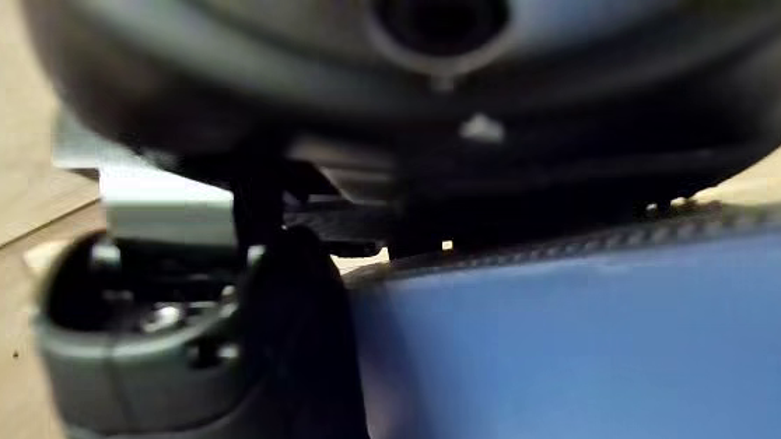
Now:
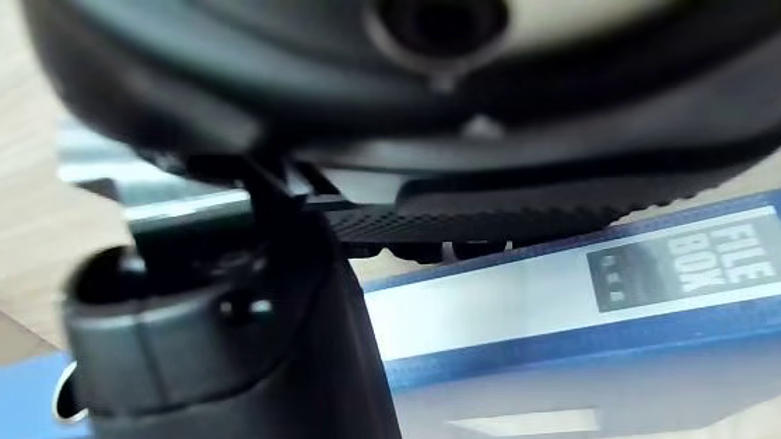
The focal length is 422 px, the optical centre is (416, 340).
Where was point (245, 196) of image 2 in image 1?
moved
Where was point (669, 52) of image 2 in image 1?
on the gripper
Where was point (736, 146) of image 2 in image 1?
on the gripper
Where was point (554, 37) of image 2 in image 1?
on the gripper
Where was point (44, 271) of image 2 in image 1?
hidden
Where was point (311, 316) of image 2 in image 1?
on the gripper
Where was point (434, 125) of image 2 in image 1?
on the gripper
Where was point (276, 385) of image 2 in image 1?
on the gripper
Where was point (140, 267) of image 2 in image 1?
on the gripper
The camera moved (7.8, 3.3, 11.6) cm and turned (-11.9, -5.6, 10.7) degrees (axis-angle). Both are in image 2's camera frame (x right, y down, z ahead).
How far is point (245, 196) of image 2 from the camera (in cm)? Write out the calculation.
Same point in image 1: it moved, so can't triangulate
Depth by eye ≈ 5.2 cm
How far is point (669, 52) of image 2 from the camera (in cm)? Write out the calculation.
Same point in image 1: it moves with the camera, so can't triangulate
Depth by eye ≈ 4.0 cm
